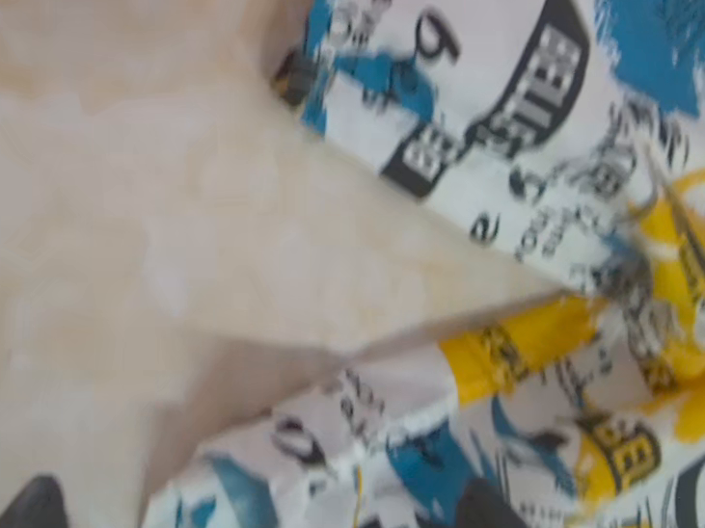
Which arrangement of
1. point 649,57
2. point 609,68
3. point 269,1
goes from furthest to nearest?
point 649,57 → point 609,68 → point 269,1

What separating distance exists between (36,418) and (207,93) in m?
0.100

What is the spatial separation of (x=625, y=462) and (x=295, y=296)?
122mm

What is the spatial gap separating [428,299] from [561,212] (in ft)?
0.181

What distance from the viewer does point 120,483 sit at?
194mm

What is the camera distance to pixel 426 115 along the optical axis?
206 millimetres

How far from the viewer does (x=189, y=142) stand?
19.1 cm

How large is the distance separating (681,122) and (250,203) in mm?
187

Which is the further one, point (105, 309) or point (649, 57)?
point (649, 57)

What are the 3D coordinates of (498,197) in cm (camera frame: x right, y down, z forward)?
(4.8, -2.3, 23.0)

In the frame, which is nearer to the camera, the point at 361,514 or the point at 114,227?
the point at 114,227

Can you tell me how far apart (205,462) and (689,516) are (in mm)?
215

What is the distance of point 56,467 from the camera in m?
0.185

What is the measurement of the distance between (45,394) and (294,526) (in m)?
0.081

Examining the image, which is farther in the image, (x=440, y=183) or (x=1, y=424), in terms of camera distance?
(x=440, y=183)

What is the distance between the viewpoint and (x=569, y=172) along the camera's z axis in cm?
23.2

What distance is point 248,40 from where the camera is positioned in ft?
0.642

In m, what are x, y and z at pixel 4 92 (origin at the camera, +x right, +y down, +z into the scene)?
(-0.097, -0.044, 0.164)

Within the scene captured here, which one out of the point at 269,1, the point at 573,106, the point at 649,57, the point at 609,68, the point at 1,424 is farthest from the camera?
the point at 649,57

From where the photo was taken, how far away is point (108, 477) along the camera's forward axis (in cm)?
19.2

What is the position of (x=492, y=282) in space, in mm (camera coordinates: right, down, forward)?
(49, 4, 252)

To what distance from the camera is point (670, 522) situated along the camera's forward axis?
306mm

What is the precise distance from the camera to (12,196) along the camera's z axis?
0.169m
